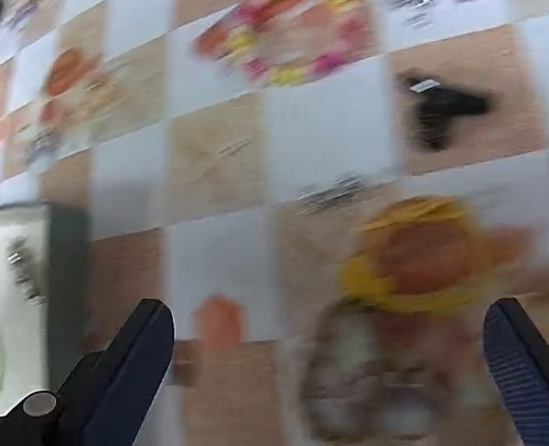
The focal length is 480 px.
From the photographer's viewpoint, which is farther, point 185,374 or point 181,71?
point 181,71

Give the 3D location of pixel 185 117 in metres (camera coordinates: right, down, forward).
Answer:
(-0.052, -0.060, 0.270)

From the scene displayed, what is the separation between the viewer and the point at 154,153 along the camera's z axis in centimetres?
27.8

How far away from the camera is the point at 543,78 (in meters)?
0.179

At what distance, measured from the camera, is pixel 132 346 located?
0.309ft

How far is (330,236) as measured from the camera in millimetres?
217

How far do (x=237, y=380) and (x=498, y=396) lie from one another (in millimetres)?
122

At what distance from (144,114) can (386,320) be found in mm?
191

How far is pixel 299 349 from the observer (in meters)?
0.215

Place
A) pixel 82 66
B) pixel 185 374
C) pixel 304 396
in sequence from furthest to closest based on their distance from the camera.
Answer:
pixel 82 66 > pixel 185 374 > pixel 304 396

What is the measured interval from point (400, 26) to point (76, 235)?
0.736ft

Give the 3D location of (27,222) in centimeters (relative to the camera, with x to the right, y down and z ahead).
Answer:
(-18.1, 0.3, 31.9)

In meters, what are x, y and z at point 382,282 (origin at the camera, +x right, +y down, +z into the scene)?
(0.045, 0.025, 0.196)

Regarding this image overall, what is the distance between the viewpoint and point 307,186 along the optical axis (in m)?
0.226

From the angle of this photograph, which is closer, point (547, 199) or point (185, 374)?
point (547, 199)

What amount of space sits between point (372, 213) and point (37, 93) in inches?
11.93

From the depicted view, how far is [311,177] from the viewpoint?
22.6 centimetres

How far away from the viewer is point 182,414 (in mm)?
240

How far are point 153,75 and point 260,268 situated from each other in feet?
0.485

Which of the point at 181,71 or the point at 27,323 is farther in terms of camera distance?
the point at 27,323

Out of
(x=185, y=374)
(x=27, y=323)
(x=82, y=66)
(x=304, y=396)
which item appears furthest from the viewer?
(x=82, y=66)

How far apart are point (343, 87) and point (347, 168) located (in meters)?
0.041

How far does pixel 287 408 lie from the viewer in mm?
213
